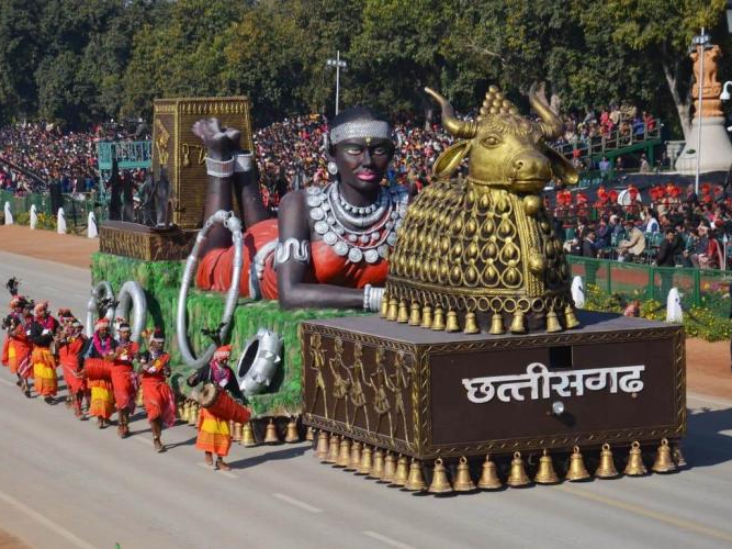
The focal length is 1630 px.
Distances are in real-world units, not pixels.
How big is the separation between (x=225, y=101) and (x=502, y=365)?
9.63 meters

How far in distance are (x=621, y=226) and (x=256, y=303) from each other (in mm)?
17084

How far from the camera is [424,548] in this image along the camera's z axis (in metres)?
15.8

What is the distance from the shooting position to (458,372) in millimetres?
17867

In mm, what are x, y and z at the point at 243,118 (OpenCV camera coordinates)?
(-1966, -2501, 26127)

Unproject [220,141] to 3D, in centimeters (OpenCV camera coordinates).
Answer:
(-217, -198, 2430)

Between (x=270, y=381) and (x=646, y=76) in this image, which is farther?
(x=646, y=76)

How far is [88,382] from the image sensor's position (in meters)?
23.4

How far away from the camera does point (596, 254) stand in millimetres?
35771

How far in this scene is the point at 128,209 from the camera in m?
27.6

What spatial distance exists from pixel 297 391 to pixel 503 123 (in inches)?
184

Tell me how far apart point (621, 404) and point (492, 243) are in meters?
2.38

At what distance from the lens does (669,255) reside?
109 ft

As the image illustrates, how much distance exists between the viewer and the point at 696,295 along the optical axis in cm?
3132

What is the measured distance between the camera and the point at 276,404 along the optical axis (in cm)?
2101

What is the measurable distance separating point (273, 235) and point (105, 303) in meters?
3.65

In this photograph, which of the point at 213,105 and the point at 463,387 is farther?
the point at 213,105

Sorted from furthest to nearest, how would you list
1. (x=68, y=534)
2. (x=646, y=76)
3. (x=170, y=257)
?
(x=646, y=76) → (x=170, y=257) → (x=68, y=534)

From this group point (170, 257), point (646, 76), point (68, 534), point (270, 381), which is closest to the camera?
point (68, 534)

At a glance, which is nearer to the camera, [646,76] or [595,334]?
[595,334]

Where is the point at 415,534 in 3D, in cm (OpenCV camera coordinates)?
(50, 261, 1642)

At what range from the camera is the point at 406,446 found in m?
18.1

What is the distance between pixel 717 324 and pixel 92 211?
30172 millimetres
